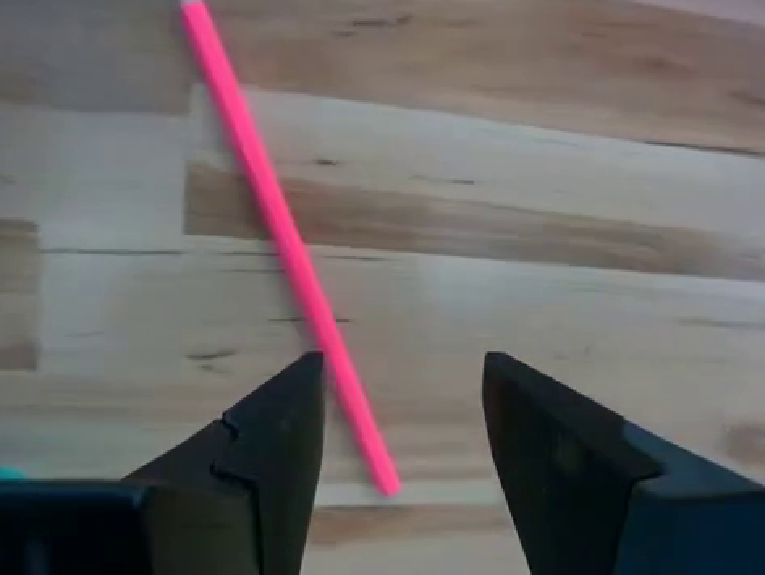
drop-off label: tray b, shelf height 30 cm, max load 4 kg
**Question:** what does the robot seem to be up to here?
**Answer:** reaching to pick up a stick

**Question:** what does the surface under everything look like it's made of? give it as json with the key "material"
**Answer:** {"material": "wood"}

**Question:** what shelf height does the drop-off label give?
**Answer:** the label gives a shelf height of 30 cm.

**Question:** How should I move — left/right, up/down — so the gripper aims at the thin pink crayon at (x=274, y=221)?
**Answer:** Left: 3.8cm, up: 2.0cm.

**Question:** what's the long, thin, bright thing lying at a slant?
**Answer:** it's a straight pink stick, maybe a straw or a pencil.

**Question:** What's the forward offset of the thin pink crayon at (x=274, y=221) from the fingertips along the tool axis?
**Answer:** Approx. 6.0cm.

